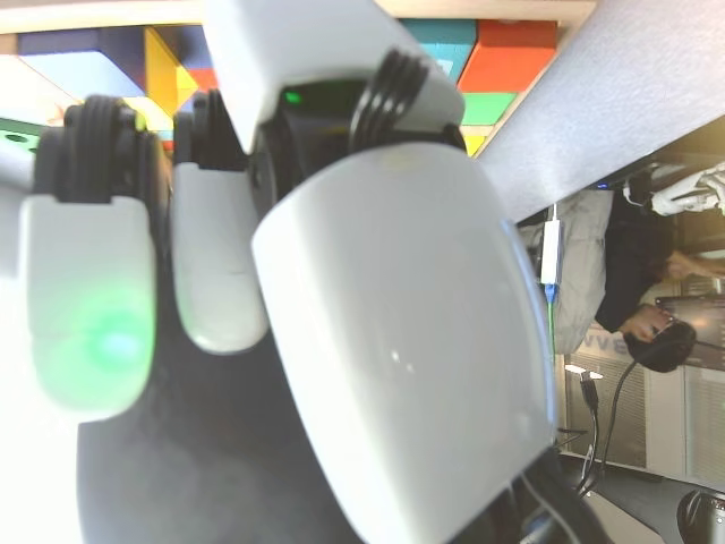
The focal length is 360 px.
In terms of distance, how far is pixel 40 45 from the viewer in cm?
11.6

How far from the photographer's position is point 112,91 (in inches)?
5.60

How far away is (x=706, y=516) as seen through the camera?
415 mm

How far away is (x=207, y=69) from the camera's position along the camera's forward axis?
0.185m

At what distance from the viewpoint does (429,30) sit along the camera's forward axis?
126mm
